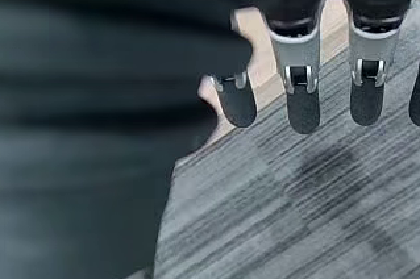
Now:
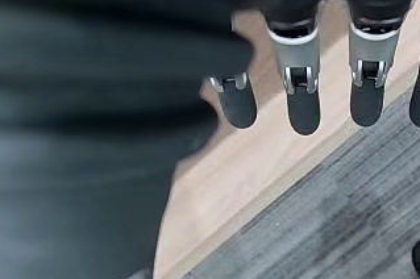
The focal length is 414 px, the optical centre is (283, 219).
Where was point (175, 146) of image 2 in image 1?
on the gripper
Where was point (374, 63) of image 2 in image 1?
on the gripper
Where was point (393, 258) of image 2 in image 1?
[306, 234]
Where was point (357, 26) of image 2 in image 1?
on the gripper
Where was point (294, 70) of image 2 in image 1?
on the gripper
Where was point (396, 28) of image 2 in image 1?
on the gripper
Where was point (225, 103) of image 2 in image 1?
on the gripper
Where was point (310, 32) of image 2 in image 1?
on the gripper
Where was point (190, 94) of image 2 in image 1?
on the gripper
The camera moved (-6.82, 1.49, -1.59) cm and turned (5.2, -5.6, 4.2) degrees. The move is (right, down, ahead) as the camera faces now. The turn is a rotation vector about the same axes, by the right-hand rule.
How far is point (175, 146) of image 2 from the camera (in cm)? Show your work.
In image 1: it moves with the camera, so can't triangulate
Depth ≈ 6.2 cm
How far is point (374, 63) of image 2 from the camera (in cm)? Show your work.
In image 1: it moves with the camera, so can't triangulate
Depth ≈ 15.3 cm
